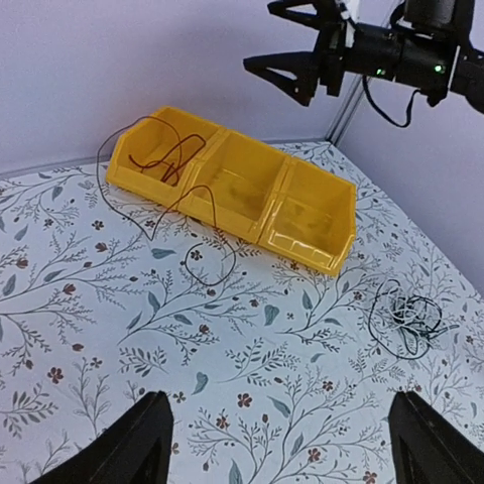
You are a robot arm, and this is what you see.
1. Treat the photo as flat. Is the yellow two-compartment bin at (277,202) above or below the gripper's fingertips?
The yellow two-compartment bin at (277,202) appears above the gripper's fingertips in the photo.
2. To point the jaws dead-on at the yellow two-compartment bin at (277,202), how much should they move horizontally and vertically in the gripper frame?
You'd move 0.005m to the left and 0.069m down.
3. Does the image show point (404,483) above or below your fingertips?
Point (404,483) appears below the fingertips in the image.
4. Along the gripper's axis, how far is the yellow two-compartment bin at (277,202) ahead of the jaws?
0.377m ahead.
